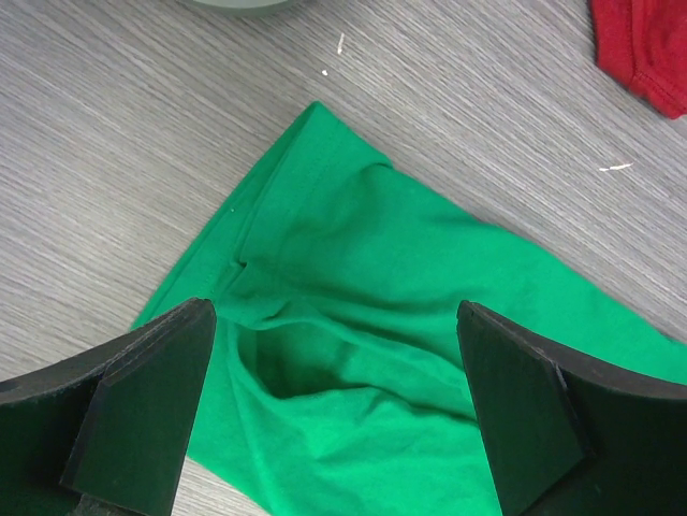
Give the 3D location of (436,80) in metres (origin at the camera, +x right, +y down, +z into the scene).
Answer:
(0.052, -0.102, 0.237)

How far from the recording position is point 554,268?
10.14 inches

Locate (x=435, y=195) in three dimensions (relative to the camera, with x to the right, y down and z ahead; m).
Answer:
(0.052, -0.037, 0.240)

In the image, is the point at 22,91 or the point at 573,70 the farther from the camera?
the point at 573,70

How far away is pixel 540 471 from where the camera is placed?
9.0 centimetres

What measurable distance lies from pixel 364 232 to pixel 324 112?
0.224 feet

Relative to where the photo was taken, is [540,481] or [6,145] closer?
[540,481]

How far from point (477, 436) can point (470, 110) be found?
0.665ft

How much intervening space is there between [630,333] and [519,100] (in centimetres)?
17.1

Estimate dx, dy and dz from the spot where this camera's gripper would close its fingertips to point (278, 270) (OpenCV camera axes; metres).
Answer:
(-0.033, -0.013, 0.086)

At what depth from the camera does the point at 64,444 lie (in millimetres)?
70

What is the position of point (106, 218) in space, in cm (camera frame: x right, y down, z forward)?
(-12.6, -2.2, 22.2)

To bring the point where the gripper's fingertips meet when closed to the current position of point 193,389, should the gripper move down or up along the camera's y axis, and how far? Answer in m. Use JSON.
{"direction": "down", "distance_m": 0.022}

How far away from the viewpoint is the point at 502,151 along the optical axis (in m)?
0.25

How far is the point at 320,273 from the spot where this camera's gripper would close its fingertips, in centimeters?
9.2

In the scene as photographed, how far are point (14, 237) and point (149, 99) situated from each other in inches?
3.95

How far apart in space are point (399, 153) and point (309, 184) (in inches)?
2.21

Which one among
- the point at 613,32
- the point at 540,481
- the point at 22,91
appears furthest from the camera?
the point at 613,32

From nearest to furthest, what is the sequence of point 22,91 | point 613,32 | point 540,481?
point 540,481 → point 22,91 → point 613,32

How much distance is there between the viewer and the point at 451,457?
0.27 metres

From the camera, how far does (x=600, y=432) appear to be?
0.07m

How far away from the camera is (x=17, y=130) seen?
0.21 metres

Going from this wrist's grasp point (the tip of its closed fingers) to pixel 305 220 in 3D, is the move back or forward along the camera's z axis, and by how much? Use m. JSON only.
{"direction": "forward", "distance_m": 0.084}

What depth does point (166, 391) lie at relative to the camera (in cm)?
11.0

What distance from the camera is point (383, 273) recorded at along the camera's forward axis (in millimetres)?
246

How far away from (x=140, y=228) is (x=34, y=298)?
67 mm

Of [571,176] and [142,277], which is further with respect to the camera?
[571,176]
